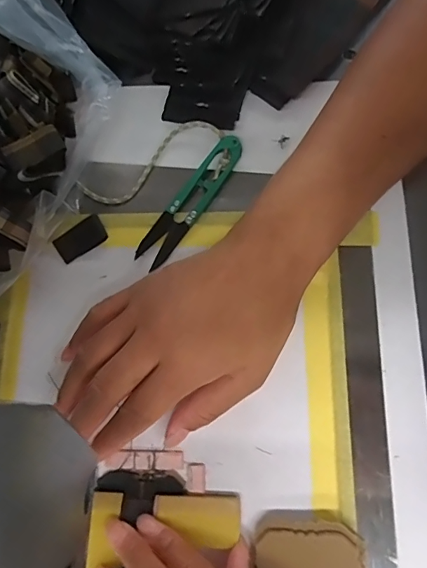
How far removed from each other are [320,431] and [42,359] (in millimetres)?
177

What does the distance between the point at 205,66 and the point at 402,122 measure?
0.14 m

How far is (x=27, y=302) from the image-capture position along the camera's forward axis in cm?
30.5

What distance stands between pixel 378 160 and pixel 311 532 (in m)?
0.21

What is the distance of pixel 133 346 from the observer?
0.24m

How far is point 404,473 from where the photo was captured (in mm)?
257

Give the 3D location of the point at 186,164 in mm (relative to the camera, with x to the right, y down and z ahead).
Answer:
(-19, -85, 320)

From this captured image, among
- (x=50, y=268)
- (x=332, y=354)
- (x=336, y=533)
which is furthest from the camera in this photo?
(x=50, y=268)

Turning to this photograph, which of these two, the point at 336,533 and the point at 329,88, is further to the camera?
the point at 329,88

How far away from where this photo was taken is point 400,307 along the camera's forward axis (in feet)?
0.92

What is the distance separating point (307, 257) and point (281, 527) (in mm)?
149

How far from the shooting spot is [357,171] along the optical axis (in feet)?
0.83

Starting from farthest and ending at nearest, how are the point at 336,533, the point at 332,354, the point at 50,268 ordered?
the point at 50,268, the point at 332,354, the point at 336,533

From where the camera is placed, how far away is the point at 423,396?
0.876 feet

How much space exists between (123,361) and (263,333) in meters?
0.08

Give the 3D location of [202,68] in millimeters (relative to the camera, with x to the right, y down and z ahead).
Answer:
(-7, -152, 317)

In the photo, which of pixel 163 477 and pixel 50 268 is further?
pixel 50 268

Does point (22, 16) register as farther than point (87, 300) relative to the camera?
No

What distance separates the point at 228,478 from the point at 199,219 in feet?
0.54

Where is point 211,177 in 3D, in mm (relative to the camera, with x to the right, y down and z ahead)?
(-1, -74, 311)

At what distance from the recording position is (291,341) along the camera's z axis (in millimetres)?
279

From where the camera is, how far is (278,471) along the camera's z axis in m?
0.26

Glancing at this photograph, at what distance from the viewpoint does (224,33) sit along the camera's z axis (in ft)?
0.97
